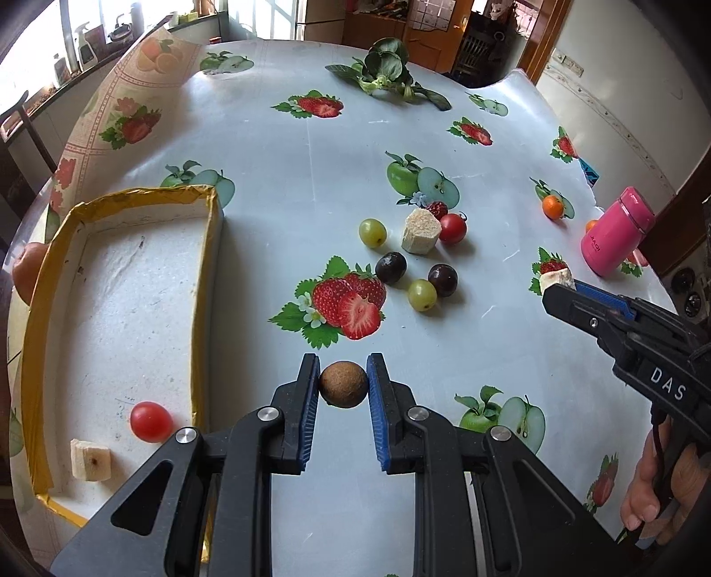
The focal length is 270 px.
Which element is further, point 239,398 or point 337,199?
point 337,199

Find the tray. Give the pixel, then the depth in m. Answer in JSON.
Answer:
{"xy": [202, 284], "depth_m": 0.174}

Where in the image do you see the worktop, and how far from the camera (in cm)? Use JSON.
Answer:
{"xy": [310, 187], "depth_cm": 26.3}

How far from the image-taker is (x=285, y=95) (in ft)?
0.970

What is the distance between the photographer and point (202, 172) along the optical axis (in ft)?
0.819

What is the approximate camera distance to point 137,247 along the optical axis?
0.214 metres

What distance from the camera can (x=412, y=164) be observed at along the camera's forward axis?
0.964 feet

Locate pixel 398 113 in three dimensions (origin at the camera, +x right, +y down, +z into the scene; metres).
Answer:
(0.083, -0.261, 0.334)

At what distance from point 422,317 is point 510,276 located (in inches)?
4.69

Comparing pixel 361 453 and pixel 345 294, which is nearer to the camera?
pixel 361 453

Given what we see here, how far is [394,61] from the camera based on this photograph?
0.323 m

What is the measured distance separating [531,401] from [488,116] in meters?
0.501

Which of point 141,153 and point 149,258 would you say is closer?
point 149,258

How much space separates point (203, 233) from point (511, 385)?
30.9 centimetres

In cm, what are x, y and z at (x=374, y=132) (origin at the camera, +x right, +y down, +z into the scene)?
(4.2, -20.1, 30.3)

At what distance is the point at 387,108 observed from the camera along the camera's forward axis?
0.332 metres

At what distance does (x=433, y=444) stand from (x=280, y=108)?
368 mm

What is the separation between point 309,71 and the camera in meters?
0.324

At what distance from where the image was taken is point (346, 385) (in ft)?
0.348
